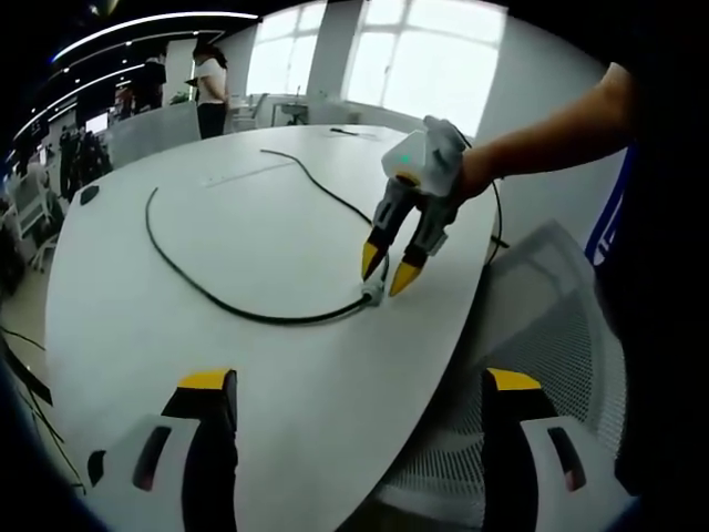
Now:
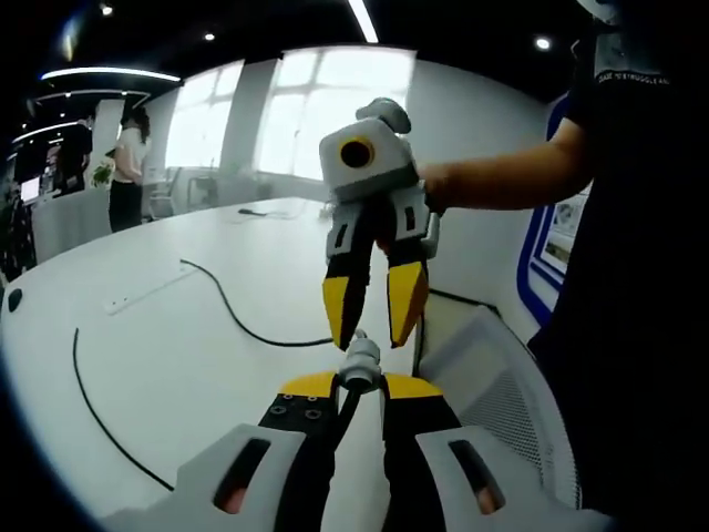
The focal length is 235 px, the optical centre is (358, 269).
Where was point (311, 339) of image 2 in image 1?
hidden
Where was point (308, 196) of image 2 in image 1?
[396, 128]
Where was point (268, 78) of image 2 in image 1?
[355, 16]
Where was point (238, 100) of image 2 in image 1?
[324, 35]
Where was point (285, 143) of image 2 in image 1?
[375, 77]
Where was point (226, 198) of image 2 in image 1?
[315, 120]
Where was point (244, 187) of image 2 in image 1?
[332, 114]
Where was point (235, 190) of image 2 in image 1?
[323, 115]
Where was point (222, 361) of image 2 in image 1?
[315, 221]
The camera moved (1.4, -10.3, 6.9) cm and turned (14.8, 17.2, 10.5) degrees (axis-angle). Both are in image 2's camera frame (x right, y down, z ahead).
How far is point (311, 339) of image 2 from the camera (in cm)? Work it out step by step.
In image 1: hidden, so can't triangulate
Estimated depth: about 41.4 cm
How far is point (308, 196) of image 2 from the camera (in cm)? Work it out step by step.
In image 1: (396, 128)
Lens distortion: too large to triangulate
Estimated depth: about 259.2 cm
